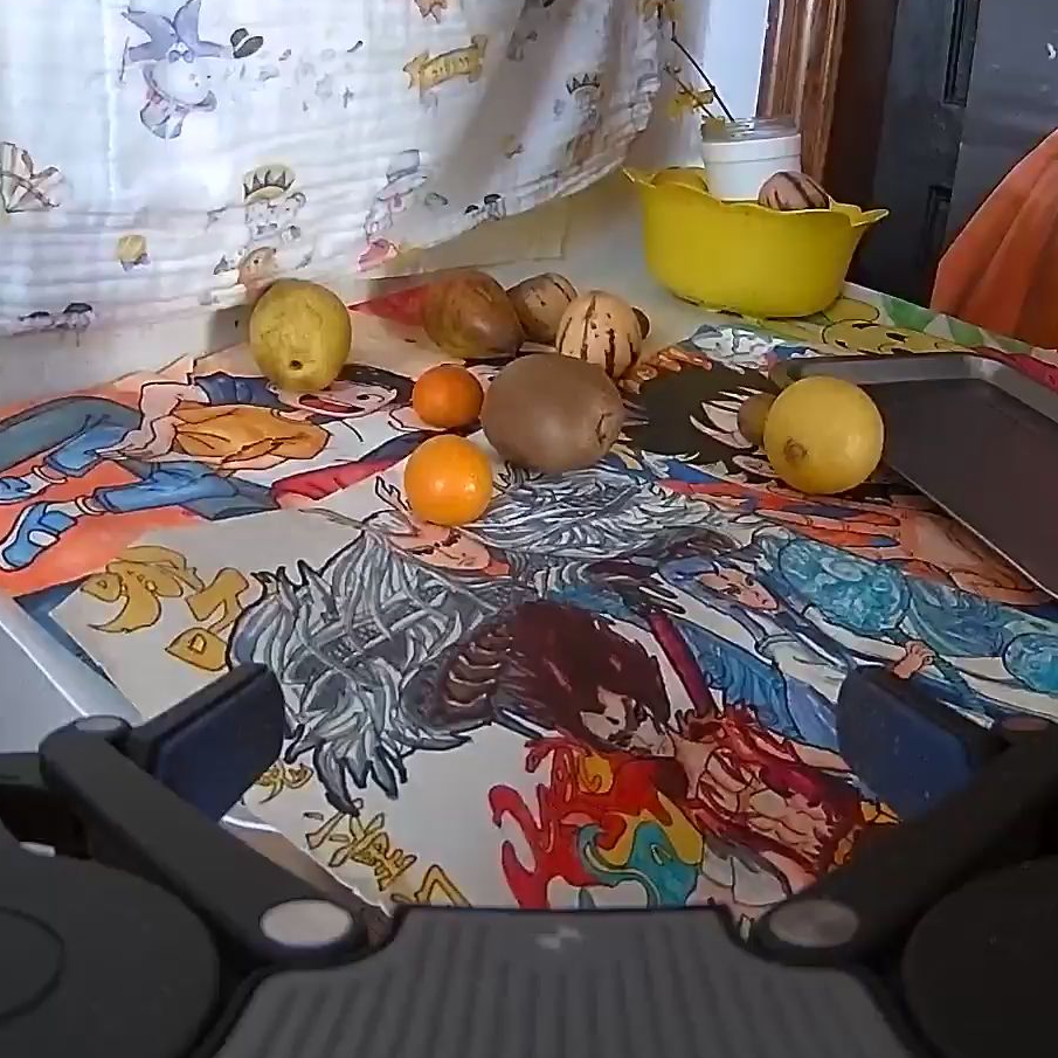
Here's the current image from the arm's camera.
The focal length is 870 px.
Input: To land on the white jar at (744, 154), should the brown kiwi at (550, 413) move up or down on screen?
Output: Up.
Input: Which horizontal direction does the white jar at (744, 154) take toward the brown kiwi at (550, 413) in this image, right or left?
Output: Left.
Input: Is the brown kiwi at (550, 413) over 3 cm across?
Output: Yes.
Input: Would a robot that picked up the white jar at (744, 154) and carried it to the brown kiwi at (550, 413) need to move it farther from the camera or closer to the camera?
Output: Closer.
